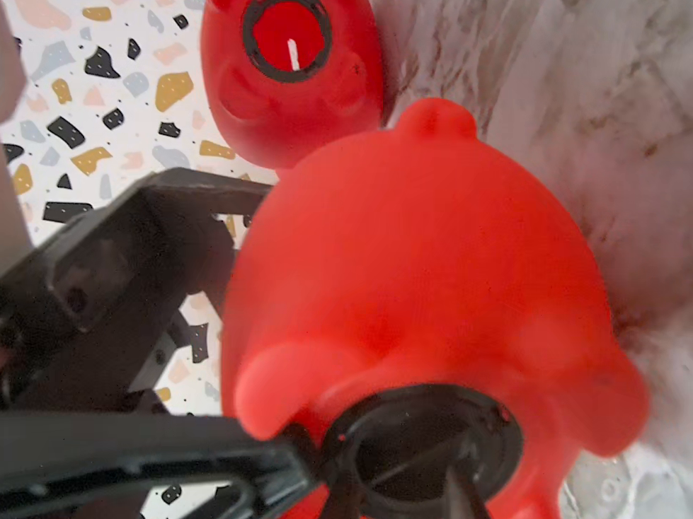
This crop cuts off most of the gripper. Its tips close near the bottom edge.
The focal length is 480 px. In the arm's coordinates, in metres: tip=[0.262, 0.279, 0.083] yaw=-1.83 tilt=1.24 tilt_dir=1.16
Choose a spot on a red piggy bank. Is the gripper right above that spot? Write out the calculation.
Red piggy bank: at (418, 333)
Going straight down, the gripper lands at: (516, 464)
Offset right in the image ~ -0.001 m
Offset up in the image ~ 0.034 m
Image right, in the arm's axes = (cos(yaw), sin(yaw)) = (cos(-1.83), sin(-1.83)) = (-0.256, -0.967)
Image up, in the arm's axes = (-sin(yaw), cos(yaw)) = (0.967, -0.256)
Move = offset right * image right + offset up * image up = -0.001 * (-0.256, -0.967) + 0.034 * (0.967, -0.256) = (0.033, -0.008) m
Target = tip + move = (0.262, 0.279) + (0.033, -0.008) = (0.295, 0.271) m
Distance to move = sqrt(0.033**2 + (-0.008)**2) = 0.034 m
Lined up (within 0.02 m)? 0.034 >= 0.02, so no
